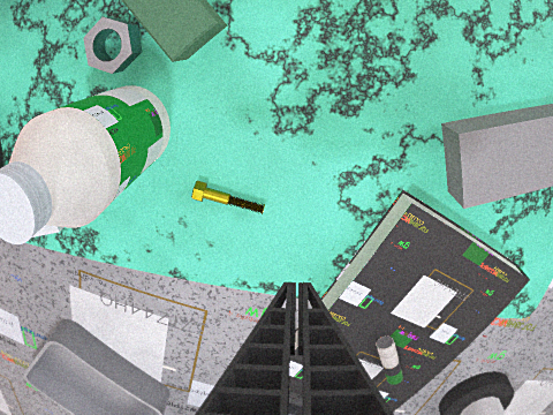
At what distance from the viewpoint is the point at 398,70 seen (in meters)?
0.213

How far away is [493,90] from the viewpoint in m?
0.212

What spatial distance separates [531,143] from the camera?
0.197m

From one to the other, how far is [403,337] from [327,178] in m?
0.144

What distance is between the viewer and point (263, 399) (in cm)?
9.1

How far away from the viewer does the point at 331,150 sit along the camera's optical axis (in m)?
0.237

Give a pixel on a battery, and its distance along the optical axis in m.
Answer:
(389, 360), 0.266 m

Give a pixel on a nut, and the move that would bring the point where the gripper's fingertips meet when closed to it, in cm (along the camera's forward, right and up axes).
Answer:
(99,50), offset (6.1, -12.3, 13.2)

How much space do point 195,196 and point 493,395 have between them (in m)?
0.366

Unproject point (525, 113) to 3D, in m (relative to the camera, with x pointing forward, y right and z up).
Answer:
(0.204, 0.166, 0.063)

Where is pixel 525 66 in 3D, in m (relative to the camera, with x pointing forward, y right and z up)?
(0.202, 0.171, 0.098)

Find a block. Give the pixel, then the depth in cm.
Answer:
(177, 24), 17.6 cm

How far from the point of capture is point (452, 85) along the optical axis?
0.701ft

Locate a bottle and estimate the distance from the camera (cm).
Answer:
[75, 163], 13.8 cm

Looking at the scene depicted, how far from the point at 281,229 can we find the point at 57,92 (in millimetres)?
192

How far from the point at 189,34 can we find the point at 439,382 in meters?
0.384

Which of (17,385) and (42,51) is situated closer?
(42,51)

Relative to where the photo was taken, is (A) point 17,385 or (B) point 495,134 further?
(A) point 17,385

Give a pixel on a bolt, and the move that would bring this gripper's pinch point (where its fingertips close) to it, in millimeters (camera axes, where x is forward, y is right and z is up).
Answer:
[224,197], offset (100, -43, 38)

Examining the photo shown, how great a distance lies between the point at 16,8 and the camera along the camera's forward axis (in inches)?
7.80

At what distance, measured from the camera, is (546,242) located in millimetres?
259

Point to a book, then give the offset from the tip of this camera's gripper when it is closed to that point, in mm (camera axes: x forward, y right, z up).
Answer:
(416,295), offset (111, 95, -34)

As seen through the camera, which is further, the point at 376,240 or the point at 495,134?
the point at 376,240
